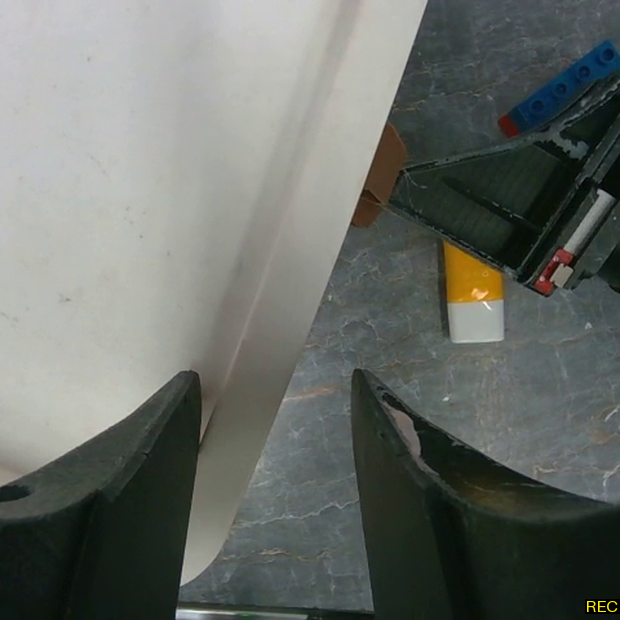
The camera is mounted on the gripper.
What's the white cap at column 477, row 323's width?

3.5 centimetres

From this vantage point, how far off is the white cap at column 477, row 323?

36.2 centimetres

